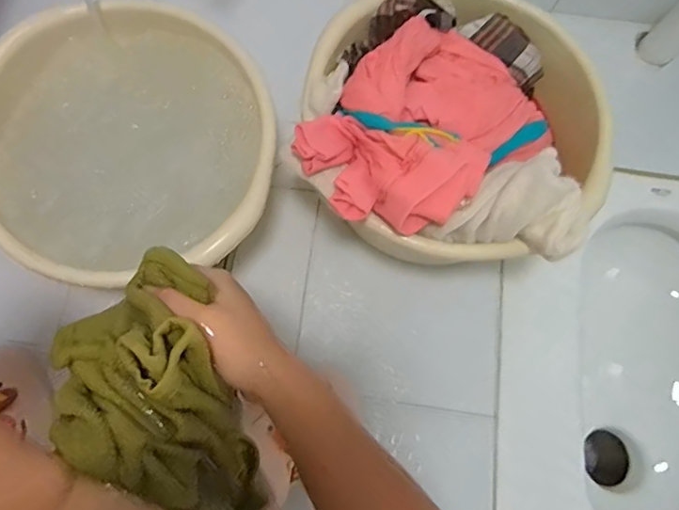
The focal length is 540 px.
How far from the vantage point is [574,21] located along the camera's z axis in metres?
0.83

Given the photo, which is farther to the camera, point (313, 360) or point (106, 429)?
point (313, 360)

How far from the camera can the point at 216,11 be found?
842 mm

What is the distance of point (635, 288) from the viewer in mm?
810

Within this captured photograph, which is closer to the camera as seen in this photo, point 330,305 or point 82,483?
point 82,483

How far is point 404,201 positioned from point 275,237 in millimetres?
270

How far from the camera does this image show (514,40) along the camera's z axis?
613mm

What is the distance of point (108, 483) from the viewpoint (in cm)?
28.0

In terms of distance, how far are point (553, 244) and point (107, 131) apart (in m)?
0.50

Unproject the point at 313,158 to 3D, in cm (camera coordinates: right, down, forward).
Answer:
(-2.6, -9.5, 52.2)

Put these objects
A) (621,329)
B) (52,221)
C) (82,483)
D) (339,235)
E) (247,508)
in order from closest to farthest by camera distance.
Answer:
(82,483) → (247,508) → (52,221) → (339,235) → (621,329)

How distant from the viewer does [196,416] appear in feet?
1.02

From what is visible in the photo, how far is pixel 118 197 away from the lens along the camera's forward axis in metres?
0.58

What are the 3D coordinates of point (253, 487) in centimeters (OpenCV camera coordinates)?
(-5.5, 14.4, 35.2)

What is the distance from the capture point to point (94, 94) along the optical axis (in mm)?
633

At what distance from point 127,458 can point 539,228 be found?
0.40 metres

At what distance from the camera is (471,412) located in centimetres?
68.1

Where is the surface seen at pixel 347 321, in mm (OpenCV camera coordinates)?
(9, 83, 707)

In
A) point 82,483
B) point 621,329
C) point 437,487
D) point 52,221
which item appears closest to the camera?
point 82,483

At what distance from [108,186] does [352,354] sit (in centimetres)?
35.7

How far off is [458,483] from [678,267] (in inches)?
17.08

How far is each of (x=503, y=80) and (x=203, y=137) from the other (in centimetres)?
34.5

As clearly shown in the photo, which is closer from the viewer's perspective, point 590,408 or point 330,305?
point 330,305
